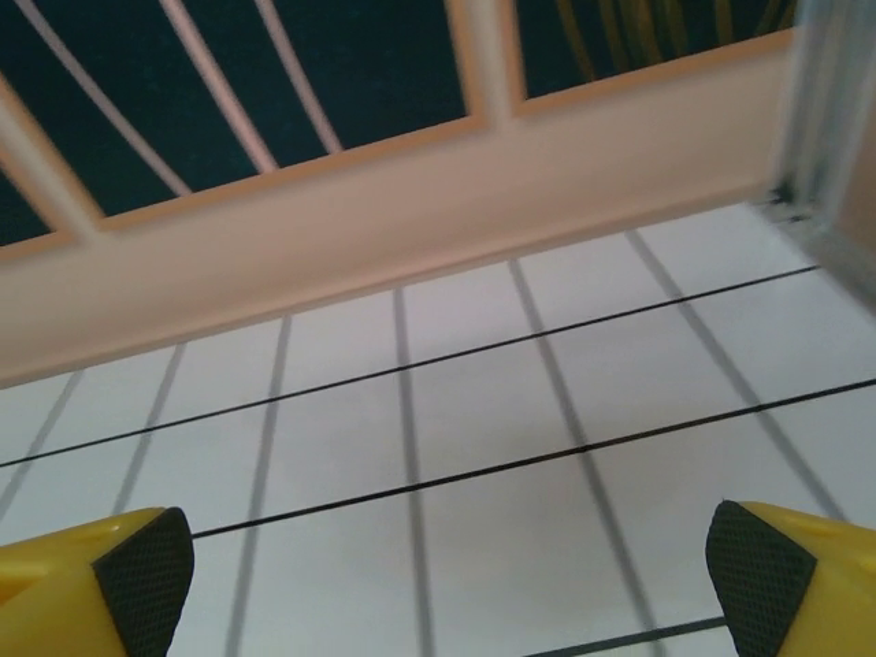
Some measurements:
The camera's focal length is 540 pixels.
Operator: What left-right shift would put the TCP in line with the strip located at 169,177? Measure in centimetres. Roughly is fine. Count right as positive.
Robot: -22
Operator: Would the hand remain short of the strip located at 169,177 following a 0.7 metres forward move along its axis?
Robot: no
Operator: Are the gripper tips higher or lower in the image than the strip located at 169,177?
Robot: lower
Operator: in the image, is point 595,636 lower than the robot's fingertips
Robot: yes
